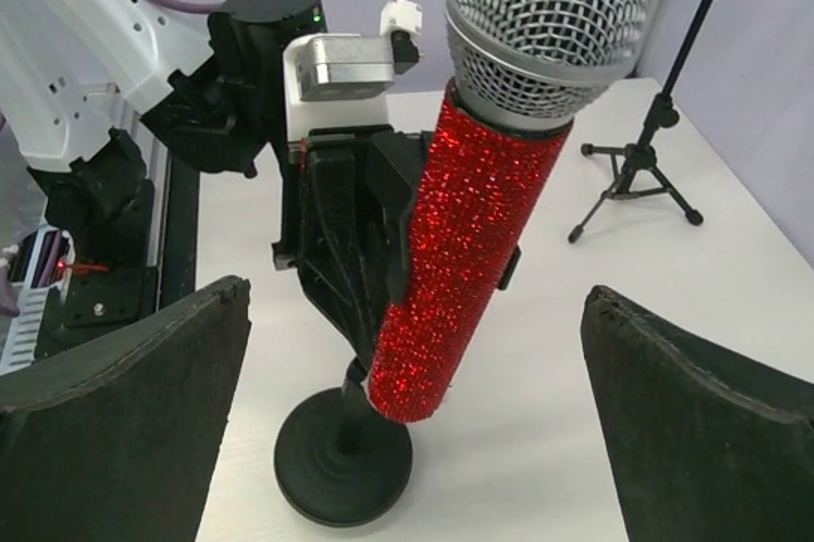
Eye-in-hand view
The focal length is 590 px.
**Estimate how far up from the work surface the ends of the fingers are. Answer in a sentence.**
The drop is 382 millimeters.

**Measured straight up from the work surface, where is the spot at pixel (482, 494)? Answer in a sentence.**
It's 0 millimeters up.

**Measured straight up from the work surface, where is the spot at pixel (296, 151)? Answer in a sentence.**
Its height is 297 millimeters.

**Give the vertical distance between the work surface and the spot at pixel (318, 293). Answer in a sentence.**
Its height is 213 millimeters.

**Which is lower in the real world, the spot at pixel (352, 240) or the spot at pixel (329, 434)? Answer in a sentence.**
It's the spot at pixel (329, 434).

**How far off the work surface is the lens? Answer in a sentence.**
The camera is at 504 millimeters.

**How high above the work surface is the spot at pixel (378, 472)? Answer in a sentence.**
It's 32 millimeters up.

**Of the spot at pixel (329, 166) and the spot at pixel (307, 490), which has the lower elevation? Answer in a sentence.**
It's the spot at pixel (307, 490).

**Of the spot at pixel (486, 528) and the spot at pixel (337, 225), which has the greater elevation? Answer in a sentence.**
It's the spot at pixel (337, 225).

